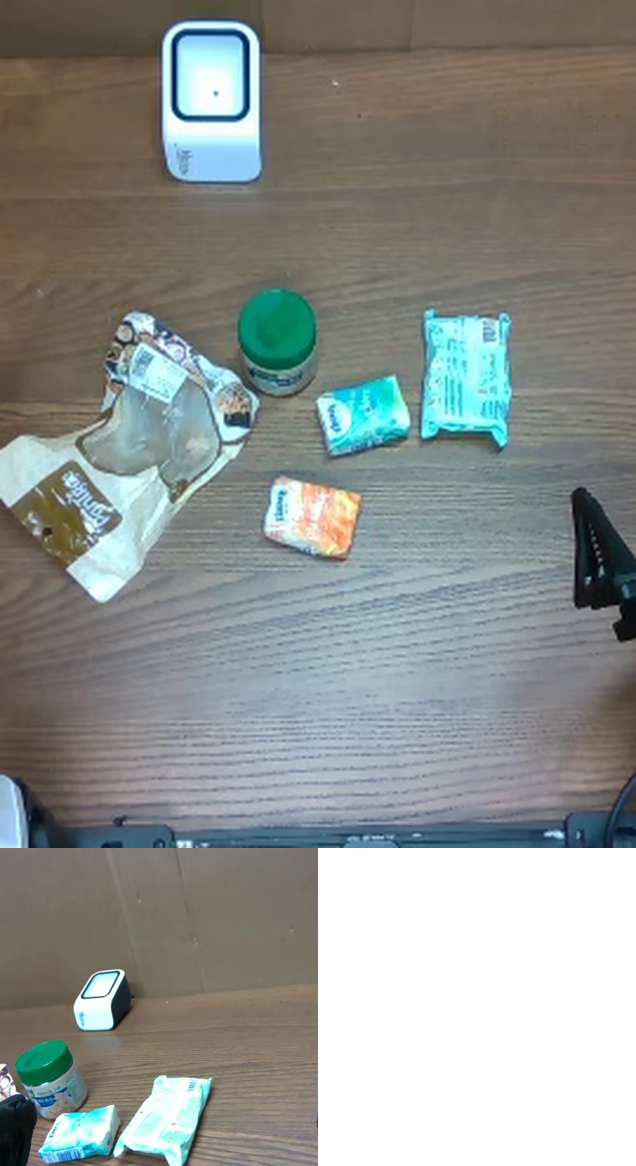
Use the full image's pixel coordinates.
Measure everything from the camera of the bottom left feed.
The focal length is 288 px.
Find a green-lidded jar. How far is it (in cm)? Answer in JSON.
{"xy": [50, 1079], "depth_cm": 34.8}
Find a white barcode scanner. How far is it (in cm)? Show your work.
Pixel: (101, 1001)
Opposite edges: (75, 1002), (131, 998)
Size in the image = √((131 − 75)² + (1002 − 998)²) = 56 px
Physical size ≈ 11.9 cm
Depth = focal length × physical size / size in the image = 288 × 11.9 / 56 = 61.2 cm
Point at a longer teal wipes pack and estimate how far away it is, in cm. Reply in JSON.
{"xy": [168, 1115], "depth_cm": 31.3}
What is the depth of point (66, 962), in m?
0.728
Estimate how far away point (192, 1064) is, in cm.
42.2
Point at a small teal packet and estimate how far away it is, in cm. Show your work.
Pixel: (80, 1132)
Opposite edges: (44, 1140), (119, 1128)
Size in the image = √((119 − 44)² + (1140 − 1128)²) = 76 px
Physical size ≈ 8.0 cm
Depth = focal length × physical size / size in the image = 288 × 8.0 / 76 = 30.3 cm
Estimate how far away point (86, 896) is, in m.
0.631
